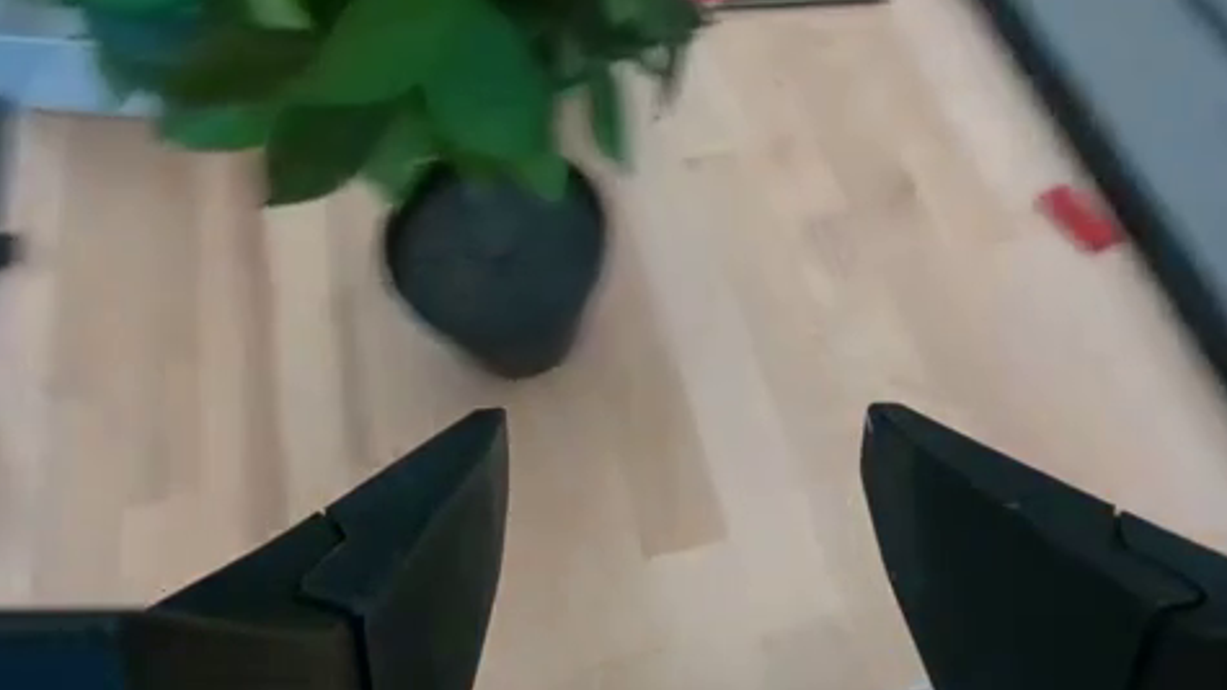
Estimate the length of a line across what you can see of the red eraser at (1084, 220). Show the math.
Real span ≈ 4.8 cm
Edge pixels: (1054, 190), (1109, 245)
Span in pixels = √((1109 − 1054)² + (245 − 190)²) = 78 px
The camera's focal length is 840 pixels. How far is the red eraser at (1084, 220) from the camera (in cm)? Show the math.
Distance = focal length × real span / span in pixels = 840 × 4.8 / 78 = 51.7 cm
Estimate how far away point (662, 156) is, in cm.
57.1
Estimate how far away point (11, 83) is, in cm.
57.4
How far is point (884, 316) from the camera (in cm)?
50.7
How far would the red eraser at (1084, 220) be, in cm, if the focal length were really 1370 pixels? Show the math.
Distance = focal length × real span / span in pixels = 1370 × 4.8 / 78 = 84.3 cm
